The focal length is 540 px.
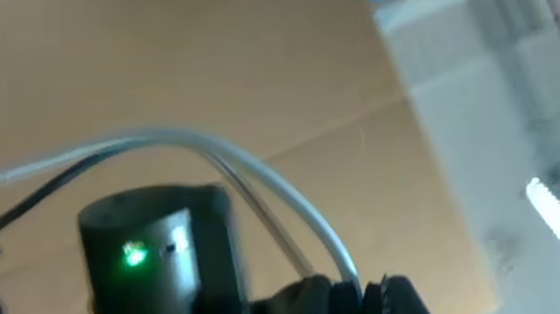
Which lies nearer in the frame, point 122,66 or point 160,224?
point 160,224

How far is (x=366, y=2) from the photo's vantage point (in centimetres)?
88.7

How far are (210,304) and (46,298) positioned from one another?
0.76 m

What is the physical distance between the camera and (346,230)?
35.42 inches

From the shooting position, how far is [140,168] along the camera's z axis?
913mm

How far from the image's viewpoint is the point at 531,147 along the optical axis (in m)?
3.24

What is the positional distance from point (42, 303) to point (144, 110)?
0.34m

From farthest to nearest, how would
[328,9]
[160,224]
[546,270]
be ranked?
1. [546,270]
2. [328,9]
3. [160,224]

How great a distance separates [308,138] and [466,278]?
36.1 centimetres

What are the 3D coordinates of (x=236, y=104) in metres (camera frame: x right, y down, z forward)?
(-0.069, -0.088, 0.900)

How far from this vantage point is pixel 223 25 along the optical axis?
0.90 meters

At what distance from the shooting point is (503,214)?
3.23 metres

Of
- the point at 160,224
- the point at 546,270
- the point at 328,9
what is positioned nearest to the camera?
the point at 160,224

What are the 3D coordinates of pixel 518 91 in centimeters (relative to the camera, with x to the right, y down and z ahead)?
(153.8, -42.2, 326.6)

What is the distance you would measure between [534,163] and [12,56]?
3104 mm

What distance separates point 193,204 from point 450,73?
3.28m

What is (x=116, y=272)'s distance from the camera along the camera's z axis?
0.25 meters

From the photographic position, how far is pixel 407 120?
0.89 meters

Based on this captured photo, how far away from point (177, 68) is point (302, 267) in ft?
1.26

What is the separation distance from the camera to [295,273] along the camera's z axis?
0.89 metres

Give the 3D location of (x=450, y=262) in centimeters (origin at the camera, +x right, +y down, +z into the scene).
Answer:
(29.1, 18.0, 89.6)

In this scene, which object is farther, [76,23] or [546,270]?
[546,270]
